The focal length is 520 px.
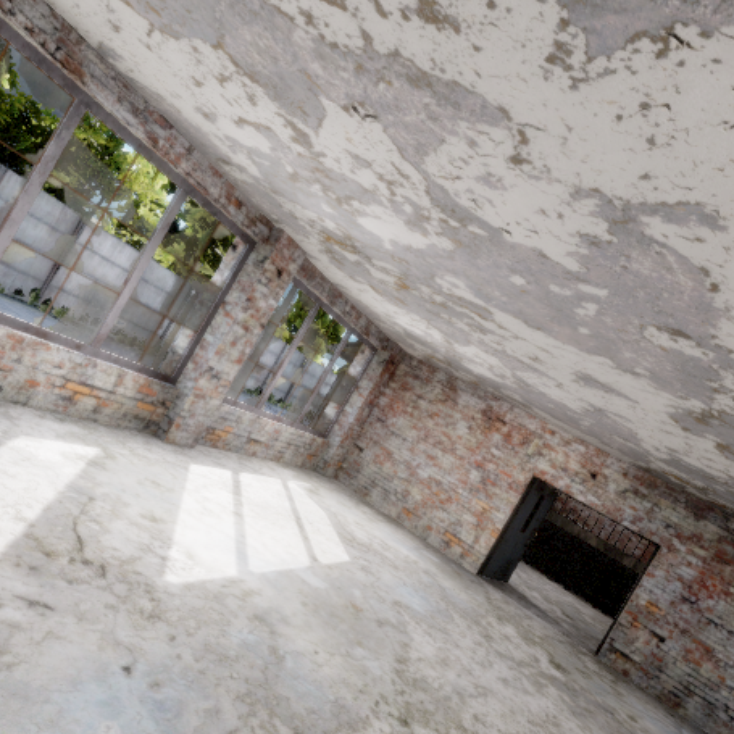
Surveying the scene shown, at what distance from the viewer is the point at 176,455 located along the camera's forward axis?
649cm

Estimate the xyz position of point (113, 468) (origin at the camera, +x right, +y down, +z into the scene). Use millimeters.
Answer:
(-2457, 1006, 4963)

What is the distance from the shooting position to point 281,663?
3.27 metres

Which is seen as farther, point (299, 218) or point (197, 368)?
point (197, 368)

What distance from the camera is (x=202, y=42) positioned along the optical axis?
134 inches

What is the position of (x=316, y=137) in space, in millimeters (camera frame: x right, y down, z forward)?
(-347, -1575, 3754)

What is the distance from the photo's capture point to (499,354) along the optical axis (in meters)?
6.75

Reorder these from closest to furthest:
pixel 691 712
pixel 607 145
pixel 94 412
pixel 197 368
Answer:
pixel 607 145
pixel 94 412
pixel 197 368
pixel 691 712

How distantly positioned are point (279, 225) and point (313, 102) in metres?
3.60

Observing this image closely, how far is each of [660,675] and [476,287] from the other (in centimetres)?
759

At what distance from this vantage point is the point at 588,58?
6.23ft

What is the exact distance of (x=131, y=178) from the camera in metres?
27.8

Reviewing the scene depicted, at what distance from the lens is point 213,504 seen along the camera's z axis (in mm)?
5513

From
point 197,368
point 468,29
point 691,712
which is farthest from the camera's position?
point 691,712

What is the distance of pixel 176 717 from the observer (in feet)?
7.77

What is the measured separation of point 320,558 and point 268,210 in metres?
4.17

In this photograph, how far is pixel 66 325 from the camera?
62.1 ft

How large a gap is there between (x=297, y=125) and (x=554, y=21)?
2250 mm

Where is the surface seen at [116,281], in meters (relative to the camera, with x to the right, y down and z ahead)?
(-10.25, -3.40, 21.65)

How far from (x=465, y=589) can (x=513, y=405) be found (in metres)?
3.77

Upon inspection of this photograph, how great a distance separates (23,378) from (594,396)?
617 cm

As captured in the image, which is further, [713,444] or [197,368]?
[197,368]

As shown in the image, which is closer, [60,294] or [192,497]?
[192,497]
